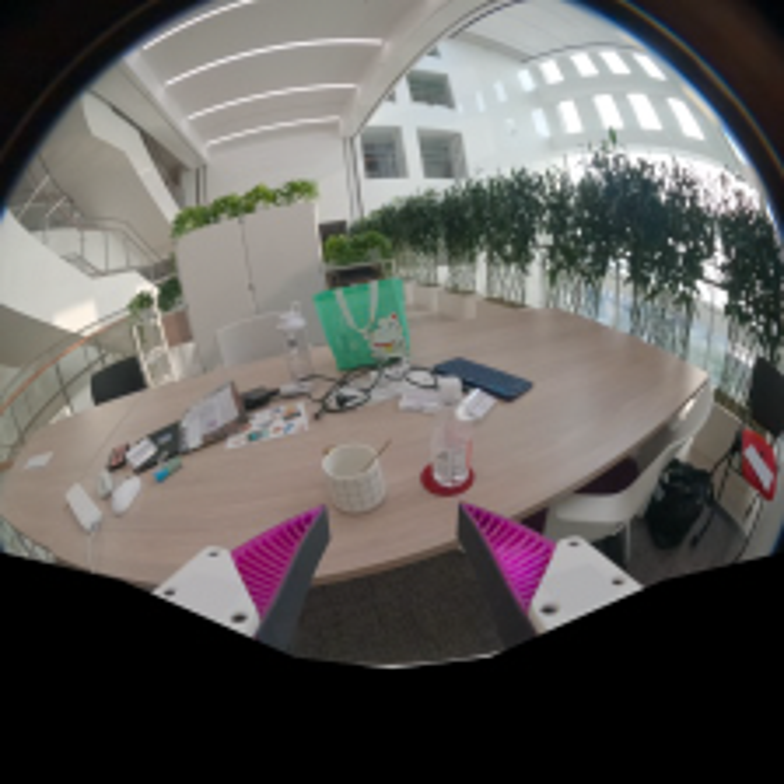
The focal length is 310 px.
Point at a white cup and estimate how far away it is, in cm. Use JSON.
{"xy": [355, 491], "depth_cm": 41.8}
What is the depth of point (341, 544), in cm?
38.5
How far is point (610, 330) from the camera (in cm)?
112.8
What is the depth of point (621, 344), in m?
0.961
